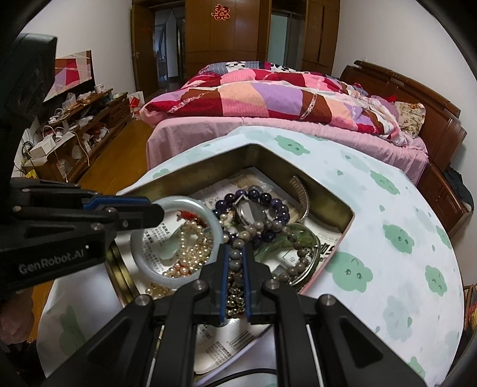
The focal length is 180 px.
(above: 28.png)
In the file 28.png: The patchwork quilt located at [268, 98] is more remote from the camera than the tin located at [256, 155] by 0.499 m.
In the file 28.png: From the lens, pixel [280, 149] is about 0.284 m away.
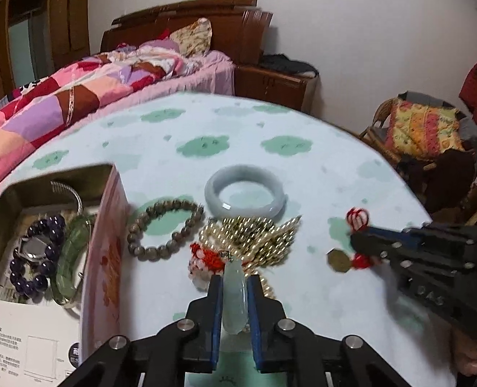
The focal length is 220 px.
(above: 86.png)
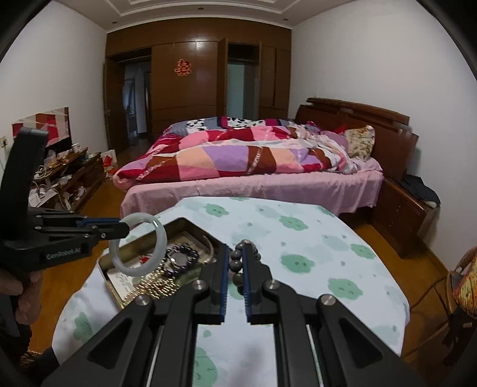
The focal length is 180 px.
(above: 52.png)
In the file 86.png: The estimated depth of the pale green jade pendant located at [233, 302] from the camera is 0.108 m.
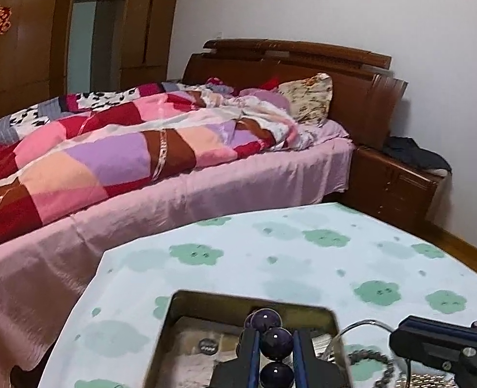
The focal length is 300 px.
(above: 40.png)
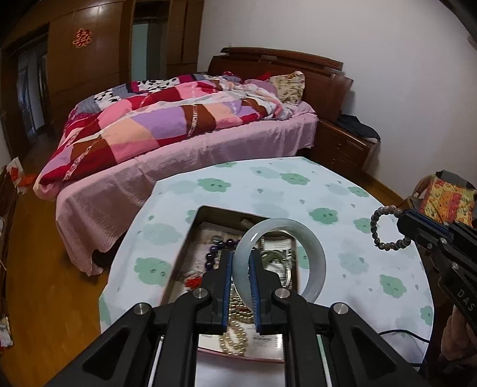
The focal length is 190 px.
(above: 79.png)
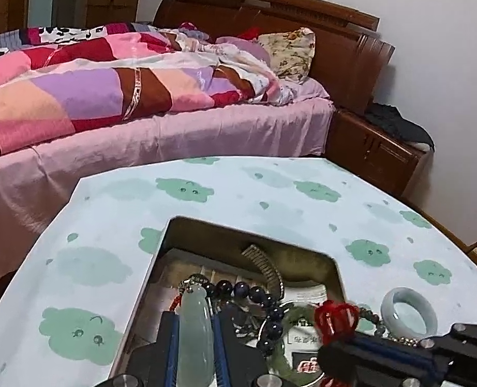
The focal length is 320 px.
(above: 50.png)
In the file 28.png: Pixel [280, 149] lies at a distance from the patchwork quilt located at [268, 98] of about 0.594 m.
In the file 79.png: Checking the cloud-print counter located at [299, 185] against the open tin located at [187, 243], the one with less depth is the open tin.
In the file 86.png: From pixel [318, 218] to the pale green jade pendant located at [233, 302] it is 0.123 m.
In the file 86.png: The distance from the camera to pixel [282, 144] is 0.286 m.
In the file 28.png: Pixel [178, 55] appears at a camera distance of 3.151 m.
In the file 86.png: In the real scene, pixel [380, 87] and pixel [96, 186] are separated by 1.882 m, point to point.
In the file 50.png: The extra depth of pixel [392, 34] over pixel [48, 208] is 0.940 m.
